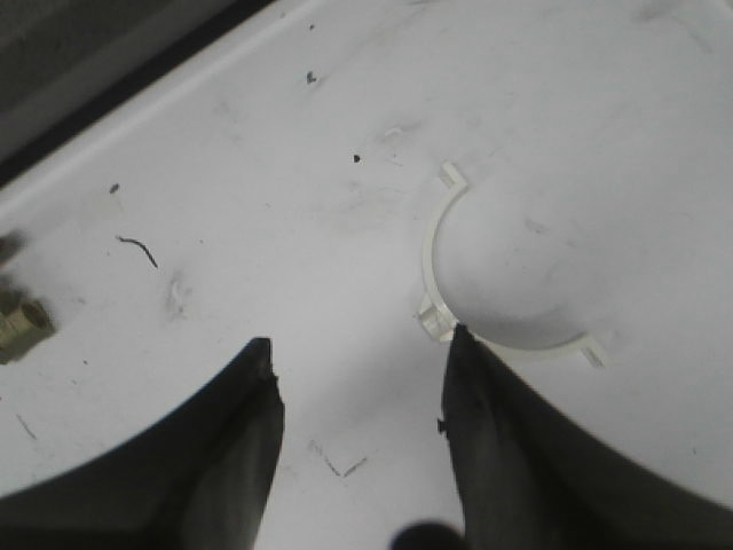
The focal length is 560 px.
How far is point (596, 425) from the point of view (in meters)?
0.321

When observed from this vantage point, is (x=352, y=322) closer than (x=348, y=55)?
Yes

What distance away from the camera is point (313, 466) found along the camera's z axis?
1.081ft

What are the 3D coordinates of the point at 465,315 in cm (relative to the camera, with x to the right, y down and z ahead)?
(5.9, 4.0, 33.8)

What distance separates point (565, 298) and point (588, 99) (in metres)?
0.129

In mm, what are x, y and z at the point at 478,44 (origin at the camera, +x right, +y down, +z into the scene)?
(73, -135, 371)

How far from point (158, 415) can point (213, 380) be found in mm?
275

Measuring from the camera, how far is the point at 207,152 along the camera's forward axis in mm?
373

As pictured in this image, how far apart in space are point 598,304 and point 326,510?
0.198 m

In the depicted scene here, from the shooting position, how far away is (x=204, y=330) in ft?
1.150

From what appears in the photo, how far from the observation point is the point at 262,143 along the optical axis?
37.1 cm

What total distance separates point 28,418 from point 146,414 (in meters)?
0.075

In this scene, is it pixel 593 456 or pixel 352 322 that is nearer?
pixel 593 456

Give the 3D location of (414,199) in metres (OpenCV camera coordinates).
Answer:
(0.029, -0.031, 0.355)

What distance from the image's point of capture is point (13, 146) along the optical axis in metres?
0.364

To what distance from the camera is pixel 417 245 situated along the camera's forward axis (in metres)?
0.349

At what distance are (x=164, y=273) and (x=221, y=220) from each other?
0.049 meters

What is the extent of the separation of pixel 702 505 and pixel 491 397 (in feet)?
0.112

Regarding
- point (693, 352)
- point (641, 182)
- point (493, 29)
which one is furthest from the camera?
point (493, 29)

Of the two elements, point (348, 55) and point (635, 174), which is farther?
point (348, 55)

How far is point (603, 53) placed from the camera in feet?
1.192

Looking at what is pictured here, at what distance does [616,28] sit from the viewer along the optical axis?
14.39 inches

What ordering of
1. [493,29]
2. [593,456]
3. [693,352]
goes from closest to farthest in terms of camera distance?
[593,456], [693,352], [493,29]
